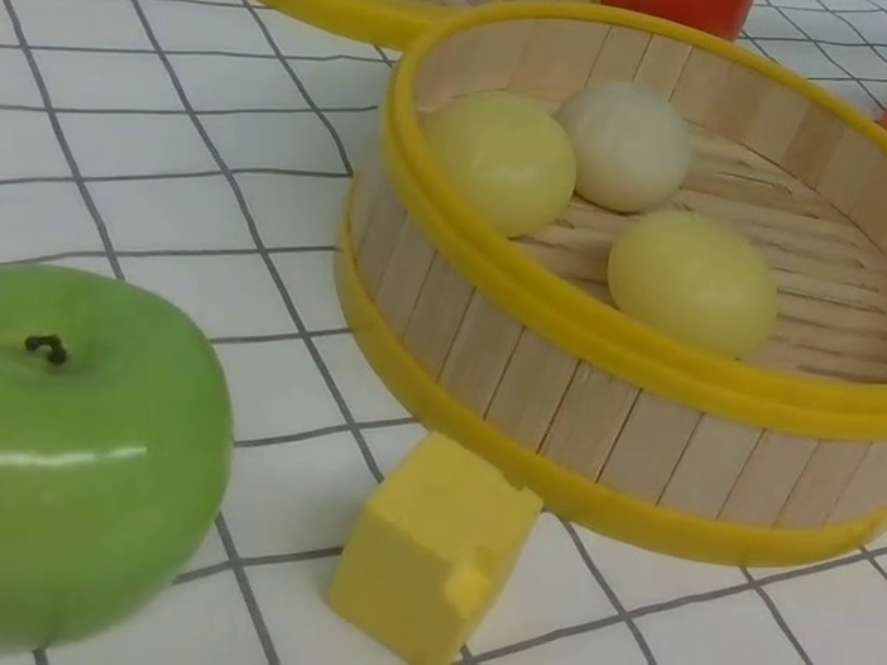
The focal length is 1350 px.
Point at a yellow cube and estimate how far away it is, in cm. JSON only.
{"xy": [441, 527], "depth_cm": 32.0}
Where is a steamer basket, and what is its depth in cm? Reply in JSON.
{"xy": [749, 460], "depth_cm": 37.0}
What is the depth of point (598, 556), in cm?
38.0
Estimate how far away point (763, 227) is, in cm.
50.4
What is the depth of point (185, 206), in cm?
43.7
